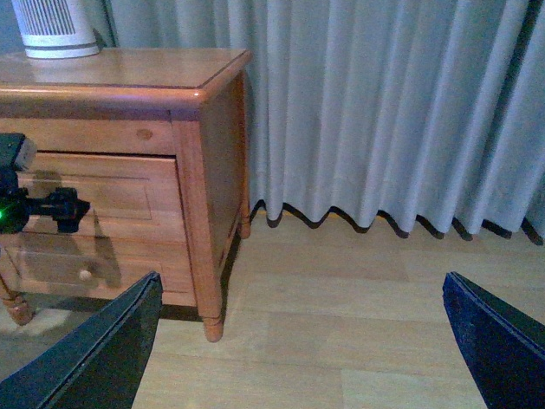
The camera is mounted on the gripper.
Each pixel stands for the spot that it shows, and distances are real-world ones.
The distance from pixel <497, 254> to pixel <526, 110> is 39.1 cm.
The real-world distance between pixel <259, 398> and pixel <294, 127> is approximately 63.7 cm.
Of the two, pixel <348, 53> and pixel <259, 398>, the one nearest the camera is pixel <259, 398>.
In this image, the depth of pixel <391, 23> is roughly 77.4 cm.
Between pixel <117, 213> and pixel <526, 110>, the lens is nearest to pixel <117, 213>.
